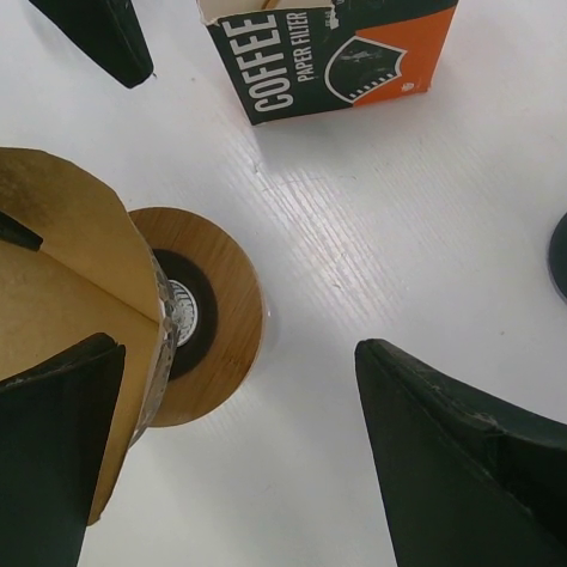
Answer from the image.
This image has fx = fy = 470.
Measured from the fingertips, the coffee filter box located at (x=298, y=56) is 8.0 inches away.
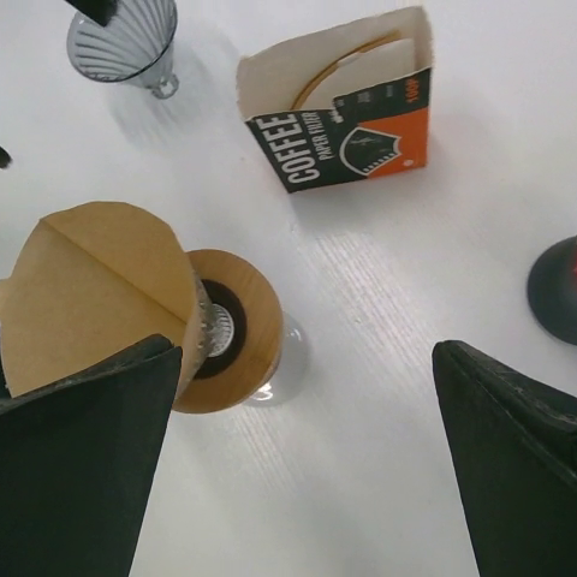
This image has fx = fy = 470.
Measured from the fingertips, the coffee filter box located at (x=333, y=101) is 8.8 inches away.
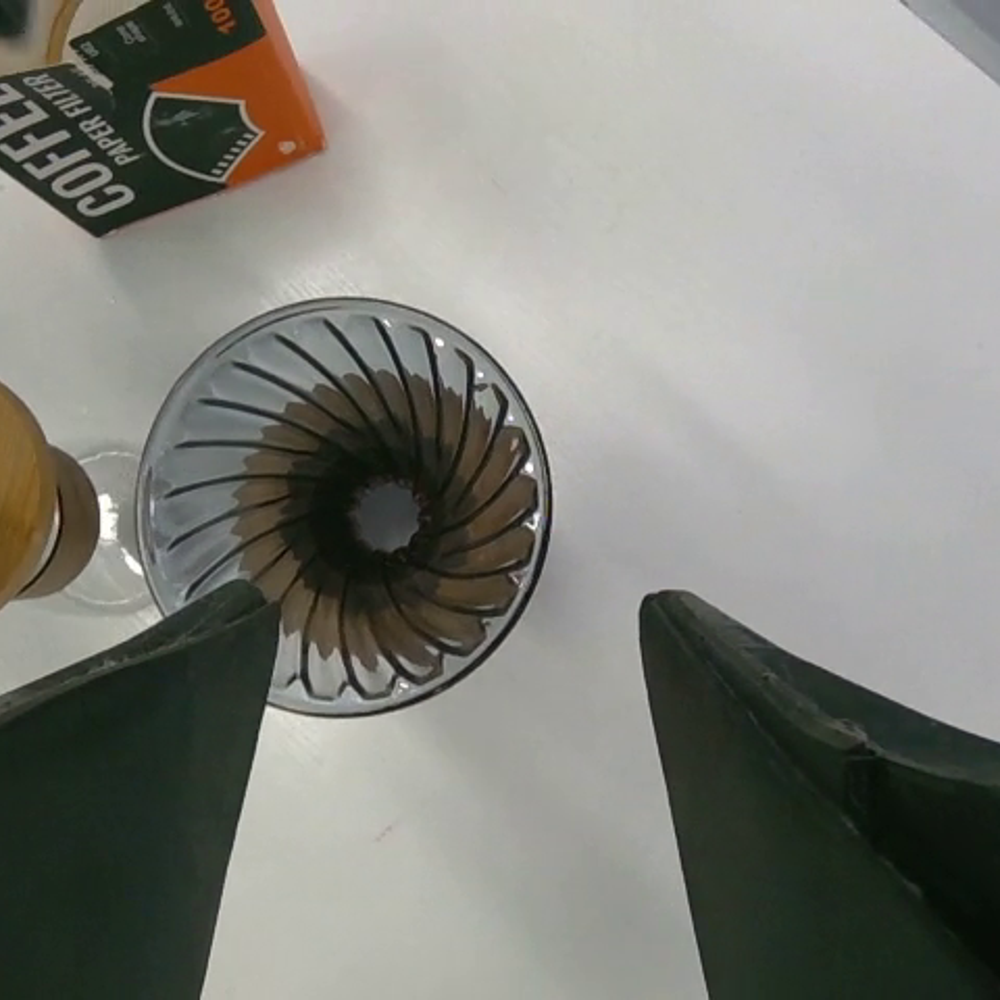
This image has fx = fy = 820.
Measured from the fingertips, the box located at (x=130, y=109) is 12.0 inches away.
